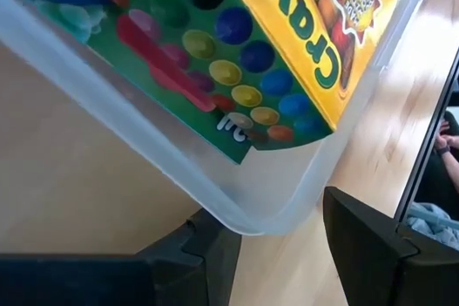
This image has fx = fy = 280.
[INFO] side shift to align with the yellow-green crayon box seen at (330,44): Right by 0.011 m.
